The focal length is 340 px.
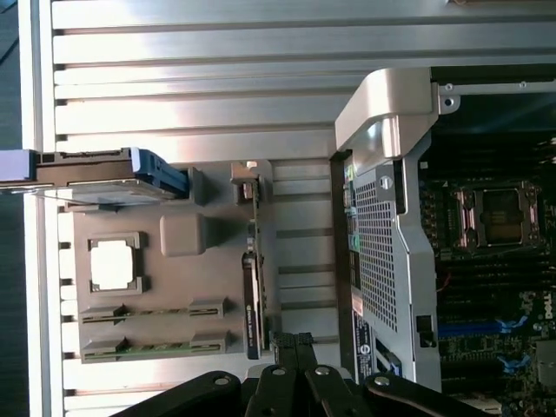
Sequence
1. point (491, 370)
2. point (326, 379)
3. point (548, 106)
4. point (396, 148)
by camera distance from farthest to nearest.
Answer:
point (491, 370) → point (548, 106) → point (396, 148) → point (326, 379)

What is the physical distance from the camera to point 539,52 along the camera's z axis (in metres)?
0.40

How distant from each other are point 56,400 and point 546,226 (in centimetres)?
56.9

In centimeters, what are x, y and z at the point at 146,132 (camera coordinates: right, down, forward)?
(-14.7, -9.0, 38.3)

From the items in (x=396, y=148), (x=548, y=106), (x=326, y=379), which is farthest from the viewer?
(x=548, y=106)

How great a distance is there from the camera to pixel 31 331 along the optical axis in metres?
0.37

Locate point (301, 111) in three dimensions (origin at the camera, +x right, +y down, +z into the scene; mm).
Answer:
(27, -115, 390)

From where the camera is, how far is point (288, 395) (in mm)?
90

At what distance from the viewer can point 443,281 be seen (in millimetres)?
363

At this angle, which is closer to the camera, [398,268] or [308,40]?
[398,268]

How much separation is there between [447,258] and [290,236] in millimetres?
171

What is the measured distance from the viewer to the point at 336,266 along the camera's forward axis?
36.7cm

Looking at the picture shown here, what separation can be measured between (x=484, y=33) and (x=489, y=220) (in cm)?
22.3

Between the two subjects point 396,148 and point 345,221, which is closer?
point 396,148

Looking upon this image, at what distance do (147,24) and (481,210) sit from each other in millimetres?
425

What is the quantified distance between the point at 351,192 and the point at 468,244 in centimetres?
14.3

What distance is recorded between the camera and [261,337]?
29.8 cm

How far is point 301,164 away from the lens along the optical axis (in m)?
0.39

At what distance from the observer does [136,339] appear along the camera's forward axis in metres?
0.36

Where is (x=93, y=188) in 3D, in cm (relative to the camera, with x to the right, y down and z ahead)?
(-12.9, -1.7, 23.8)

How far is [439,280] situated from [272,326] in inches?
7.22

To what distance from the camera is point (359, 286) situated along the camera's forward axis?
0.33m

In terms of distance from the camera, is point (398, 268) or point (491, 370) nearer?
point (398, 268)
